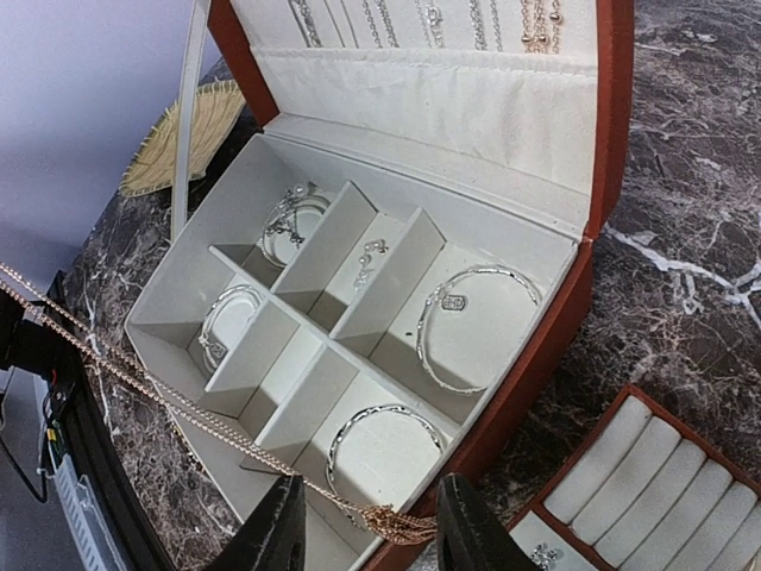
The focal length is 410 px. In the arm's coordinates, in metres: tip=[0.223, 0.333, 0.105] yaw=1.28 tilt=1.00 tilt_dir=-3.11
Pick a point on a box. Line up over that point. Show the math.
Box: pixel (466, 157)
Going straight down, the gripper lands at: (420, 489)
Gap right in the picture: about 0.031 m
Gap up in the picture: about 0.131 m
Picture right, in the arm's axes = (cos(yaw), sin(yaw)) = (cos(1.28), sin(1.28)) = (0.287, 0.958)
Picture up, in the arm's axes = (-sin(yaw), cos(yaw)) = (-0.958, 0.287)
Move = gap right * picture right + gap up * picture up = 0.031 * (0.287, 0.958) + 0.131 * (-0.958, 0.287) = (-0.117, 0.067) m
New position = tip + move = (0.223, 0.333) + (-0.117, 0.067) = (0.106, 0.400) m
Distance to move = sqrt((-0.117)^2 + 0.067^2) = 0.135 m
Lined up already (within 0.02 m)? 0.135 >= 0.02, so no
